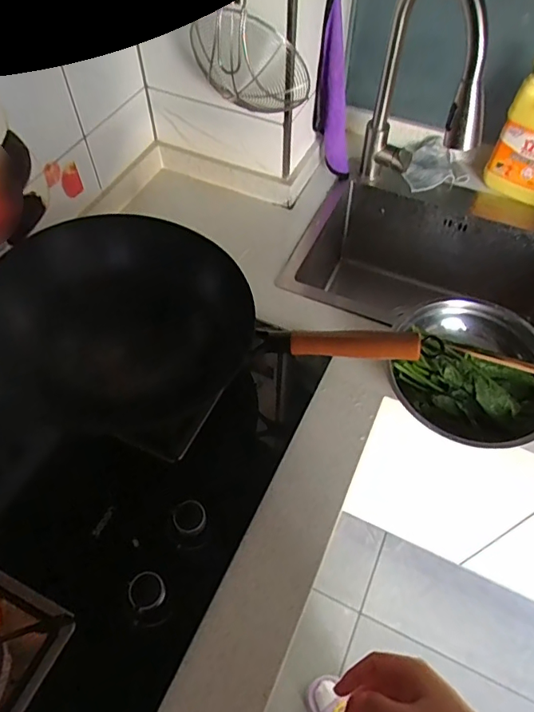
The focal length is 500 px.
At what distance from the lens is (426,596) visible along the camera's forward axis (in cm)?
132.4

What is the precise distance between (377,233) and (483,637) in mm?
1024

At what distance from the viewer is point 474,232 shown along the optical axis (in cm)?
99.4

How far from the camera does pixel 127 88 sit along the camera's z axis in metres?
0.886

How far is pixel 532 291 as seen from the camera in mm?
1029

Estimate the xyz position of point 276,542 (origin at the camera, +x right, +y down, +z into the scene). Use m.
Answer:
(0.012, 0.232, 0.640)

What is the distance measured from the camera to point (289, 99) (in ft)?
2.750

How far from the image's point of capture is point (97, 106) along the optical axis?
0.843 m

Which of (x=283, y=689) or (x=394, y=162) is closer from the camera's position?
(x=394, y=162)

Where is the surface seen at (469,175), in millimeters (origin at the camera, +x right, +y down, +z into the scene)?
(419, -374, 1019)

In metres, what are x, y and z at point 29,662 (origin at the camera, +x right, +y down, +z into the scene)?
(-0.256, 0.330, 0.563)

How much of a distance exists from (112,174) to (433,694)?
905 mm

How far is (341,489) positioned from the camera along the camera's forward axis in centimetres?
67.6

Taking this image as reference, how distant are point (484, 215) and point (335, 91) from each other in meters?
0.392

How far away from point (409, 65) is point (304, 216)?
415 millimetres

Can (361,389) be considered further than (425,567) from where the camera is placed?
No

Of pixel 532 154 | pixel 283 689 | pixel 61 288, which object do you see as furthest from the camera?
pixel 283 689

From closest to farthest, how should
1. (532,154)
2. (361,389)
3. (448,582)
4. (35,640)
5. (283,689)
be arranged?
(35,640) < (361,389) < (532,154) < (283,689) < (448,582)

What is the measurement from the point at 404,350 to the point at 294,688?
0.992m

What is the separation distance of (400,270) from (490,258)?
0.197m

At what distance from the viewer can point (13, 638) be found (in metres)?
0.572

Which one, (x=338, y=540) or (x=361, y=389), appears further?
(x=338, y=540)

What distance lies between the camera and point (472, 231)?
994 millimetres
